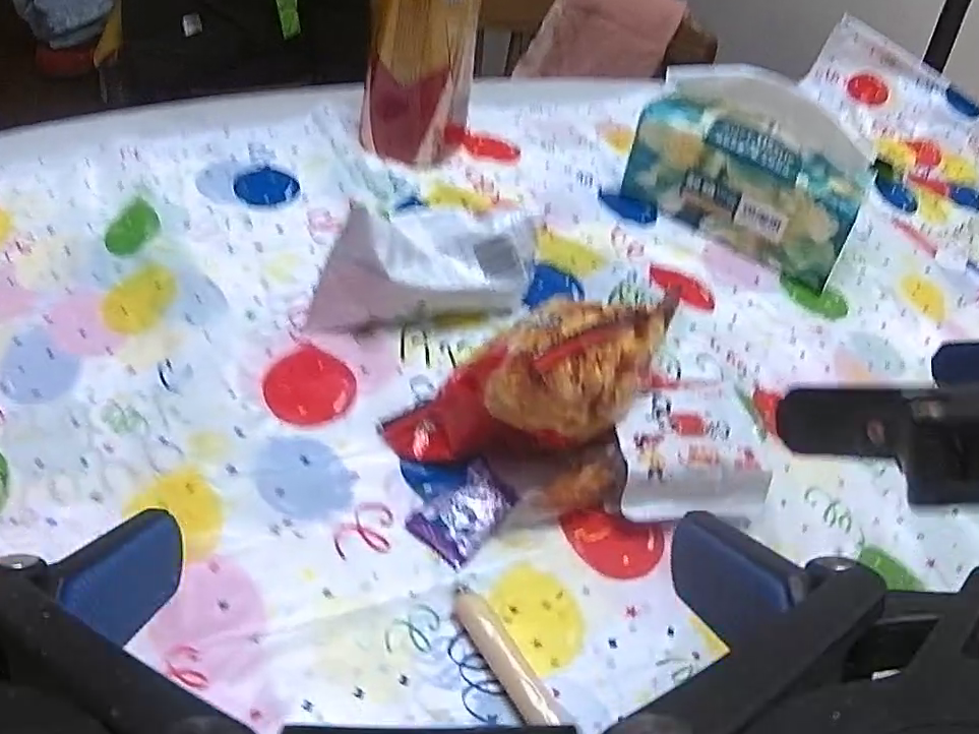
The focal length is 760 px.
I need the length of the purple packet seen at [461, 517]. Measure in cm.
Probably 3.8 centimeters.
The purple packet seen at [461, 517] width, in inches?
The purple packet seen at [461, 517]: about 1.0 inches.
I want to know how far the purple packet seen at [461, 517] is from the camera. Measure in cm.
The camera is 28.6 centimeters from the purple packet seen at [461, 517].
